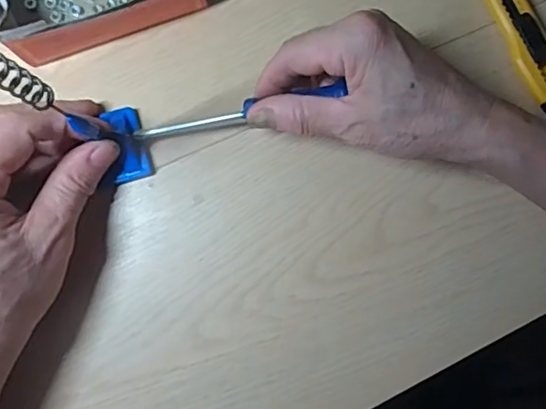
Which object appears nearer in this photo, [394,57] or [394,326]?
[394,57]

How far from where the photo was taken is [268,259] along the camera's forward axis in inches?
12.95

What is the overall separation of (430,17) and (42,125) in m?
0.248

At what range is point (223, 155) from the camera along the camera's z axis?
0.340 m

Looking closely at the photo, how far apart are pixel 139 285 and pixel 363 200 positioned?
14.9 centimetres

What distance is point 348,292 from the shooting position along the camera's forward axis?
32.1 centimetres

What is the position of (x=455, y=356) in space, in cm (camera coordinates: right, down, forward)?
(11.9, 10.0, 31.4)

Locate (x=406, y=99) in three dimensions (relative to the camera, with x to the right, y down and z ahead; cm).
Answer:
(7.0, -5.4, 25.7)

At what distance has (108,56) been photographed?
13.96 inches

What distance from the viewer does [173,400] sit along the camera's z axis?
32.1 cm

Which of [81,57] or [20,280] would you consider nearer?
[20,280]

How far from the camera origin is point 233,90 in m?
0.346

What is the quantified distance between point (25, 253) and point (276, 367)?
0.497 feet

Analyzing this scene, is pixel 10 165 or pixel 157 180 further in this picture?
pixel 157 180

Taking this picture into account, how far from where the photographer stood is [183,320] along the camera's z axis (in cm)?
32.8

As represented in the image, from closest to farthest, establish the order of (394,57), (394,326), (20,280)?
(394,57)
(20,280)
(394,326)

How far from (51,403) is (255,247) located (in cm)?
14.7

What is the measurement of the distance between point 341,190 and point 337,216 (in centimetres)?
1.7

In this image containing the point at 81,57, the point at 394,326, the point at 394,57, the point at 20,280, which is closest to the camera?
the point at 394,57

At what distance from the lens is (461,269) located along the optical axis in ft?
1.057

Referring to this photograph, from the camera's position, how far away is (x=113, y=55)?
354mm

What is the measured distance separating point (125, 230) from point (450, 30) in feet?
0.827

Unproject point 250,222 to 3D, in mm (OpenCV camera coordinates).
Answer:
(-12, 12, 332)
